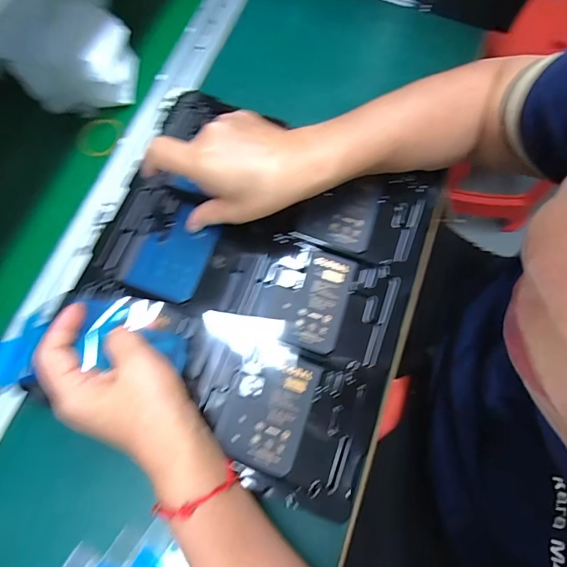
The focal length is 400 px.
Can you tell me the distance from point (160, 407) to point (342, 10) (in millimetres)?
514

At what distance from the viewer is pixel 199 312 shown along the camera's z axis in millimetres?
345

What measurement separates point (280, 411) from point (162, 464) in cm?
10.2

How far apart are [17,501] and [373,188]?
0.456 meters

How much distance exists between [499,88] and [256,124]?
0.205m

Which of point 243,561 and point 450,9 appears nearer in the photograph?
point 243,561

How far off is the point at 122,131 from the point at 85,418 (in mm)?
315

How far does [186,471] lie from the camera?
0.835ft

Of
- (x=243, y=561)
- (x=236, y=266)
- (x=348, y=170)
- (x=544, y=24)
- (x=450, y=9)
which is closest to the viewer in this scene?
(x=243, y=561)

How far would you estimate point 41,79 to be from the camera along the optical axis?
0.397m

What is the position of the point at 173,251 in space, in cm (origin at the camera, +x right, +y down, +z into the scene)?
(-10.0, -2.9, 35.8)

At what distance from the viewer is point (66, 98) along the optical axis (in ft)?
1.375

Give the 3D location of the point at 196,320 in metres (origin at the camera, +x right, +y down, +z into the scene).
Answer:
(-0.075, 0.032, 0.344)

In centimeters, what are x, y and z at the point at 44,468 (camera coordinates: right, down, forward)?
(-24.1, 18.6, 39.9)

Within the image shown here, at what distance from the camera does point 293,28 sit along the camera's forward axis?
0.491 meters

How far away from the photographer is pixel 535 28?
0.950 metres

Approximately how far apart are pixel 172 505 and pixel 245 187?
226mm

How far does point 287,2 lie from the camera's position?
1.599ft

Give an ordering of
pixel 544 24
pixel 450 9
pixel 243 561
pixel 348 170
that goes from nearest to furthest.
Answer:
pixel 243 561
pixel 348 170
pixel 450 9
pixel 544 24

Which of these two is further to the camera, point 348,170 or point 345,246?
point 345,246

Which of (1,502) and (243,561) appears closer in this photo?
(243,561)

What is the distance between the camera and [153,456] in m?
0.255

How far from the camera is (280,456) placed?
31.3cm
